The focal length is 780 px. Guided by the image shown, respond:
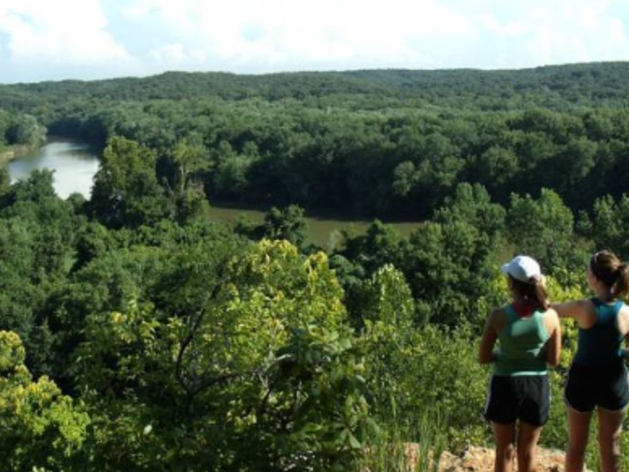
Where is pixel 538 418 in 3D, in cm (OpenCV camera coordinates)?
(128, 105, 449)

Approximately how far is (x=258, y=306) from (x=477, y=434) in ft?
13.7

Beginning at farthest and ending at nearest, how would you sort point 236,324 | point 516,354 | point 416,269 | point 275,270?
point 416,269
point 275,270
point 236,324
point 516,354

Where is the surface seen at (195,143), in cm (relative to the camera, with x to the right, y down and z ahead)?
(-1191, -931, 7801)

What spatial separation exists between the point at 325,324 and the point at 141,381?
24.6 feet

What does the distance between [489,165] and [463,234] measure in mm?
27144

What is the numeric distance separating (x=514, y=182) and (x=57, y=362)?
1548 inches

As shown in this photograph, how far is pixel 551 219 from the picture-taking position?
34.2 meters

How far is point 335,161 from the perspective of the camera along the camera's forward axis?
65.6 m

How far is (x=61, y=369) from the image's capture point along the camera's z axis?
23541mm

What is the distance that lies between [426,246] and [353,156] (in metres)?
36.1

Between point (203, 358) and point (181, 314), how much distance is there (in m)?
3.21

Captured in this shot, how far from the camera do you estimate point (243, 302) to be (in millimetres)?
7222

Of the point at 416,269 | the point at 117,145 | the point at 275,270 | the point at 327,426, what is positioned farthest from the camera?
the point at 117,145

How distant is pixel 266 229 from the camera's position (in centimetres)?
3896

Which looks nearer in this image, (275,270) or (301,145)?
(275,270)

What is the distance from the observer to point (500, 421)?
179 inches

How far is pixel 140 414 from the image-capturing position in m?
4.20

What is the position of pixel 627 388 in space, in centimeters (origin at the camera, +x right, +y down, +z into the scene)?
(187, 91, 470)

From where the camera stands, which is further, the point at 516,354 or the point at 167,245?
the point at 167,245

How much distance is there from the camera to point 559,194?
175ft

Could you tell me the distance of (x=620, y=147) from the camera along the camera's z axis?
51449mm
